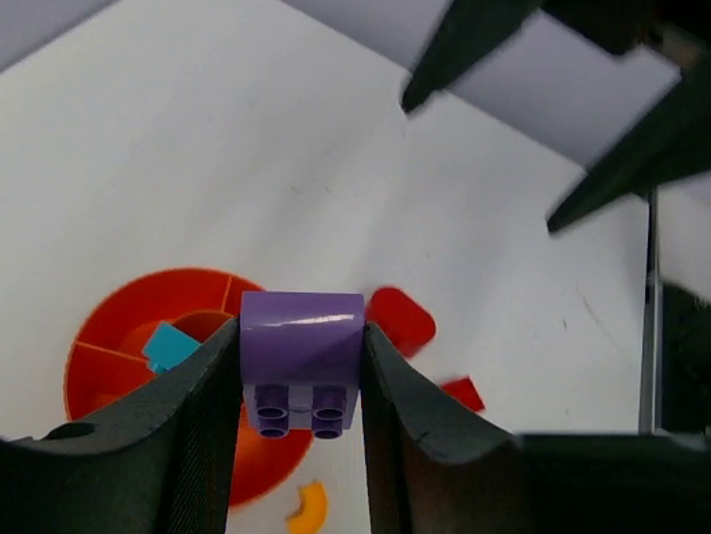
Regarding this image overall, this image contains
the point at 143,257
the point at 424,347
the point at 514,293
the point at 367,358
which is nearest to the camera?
the point at 367,358

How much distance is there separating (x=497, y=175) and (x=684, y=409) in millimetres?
315

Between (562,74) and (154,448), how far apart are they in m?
0.738

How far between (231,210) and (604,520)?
1.592 feet

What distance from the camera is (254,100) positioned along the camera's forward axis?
1.919 ft

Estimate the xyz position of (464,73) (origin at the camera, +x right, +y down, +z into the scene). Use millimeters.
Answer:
(40, -72, 202)

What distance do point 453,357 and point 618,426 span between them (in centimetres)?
17.2

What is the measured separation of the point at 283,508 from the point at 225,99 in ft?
1.353

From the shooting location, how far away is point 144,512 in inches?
2.56

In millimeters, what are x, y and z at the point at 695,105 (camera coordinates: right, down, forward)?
(89, -42, 145)

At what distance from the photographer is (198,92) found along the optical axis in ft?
1.844

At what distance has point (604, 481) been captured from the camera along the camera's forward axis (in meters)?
0.033

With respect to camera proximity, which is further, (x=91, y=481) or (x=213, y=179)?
(x=213, y=179)

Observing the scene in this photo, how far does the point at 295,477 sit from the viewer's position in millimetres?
386

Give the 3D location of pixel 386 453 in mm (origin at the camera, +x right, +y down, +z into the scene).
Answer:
(5, 30, 85)

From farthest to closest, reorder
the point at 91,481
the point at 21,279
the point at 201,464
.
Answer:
the point at 21,279
the point at 201,464
the point at 91,481

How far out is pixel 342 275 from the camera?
49.8cm

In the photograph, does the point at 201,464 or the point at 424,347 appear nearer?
the point at 201,464

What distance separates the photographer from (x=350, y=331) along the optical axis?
0.134m

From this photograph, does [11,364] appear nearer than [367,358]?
No

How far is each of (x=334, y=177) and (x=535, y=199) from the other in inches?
10.17

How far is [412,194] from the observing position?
1.934 ft

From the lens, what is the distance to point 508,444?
0.131ft
